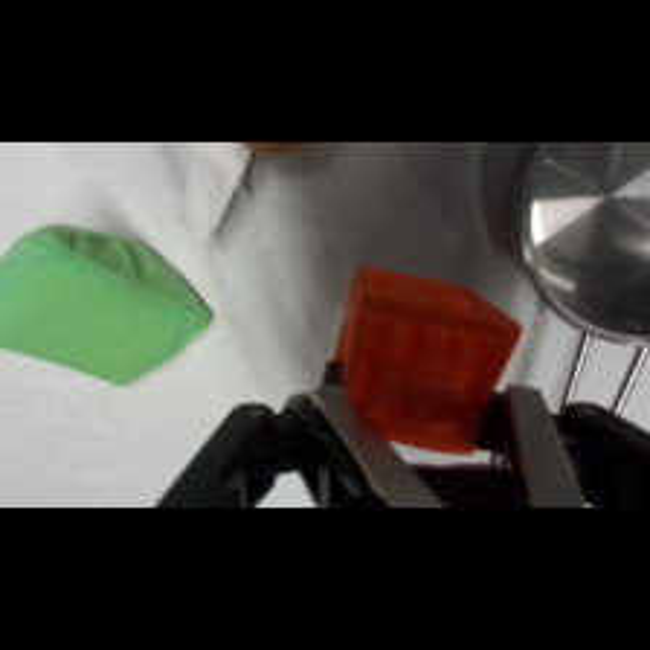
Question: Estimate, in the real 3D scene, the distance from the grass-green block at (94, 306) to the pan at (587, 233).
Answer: 10.7 inches

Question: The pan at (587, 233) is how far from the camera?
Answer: 7.7 inches

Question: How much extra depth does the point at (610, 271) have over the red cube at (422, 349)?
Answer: 3.1 inches

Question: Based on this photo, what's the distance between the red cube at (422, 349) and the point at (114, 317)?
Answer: 6.6 inches

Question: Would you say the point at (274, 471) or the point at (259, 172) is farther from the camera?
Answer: the point at (259, 172)

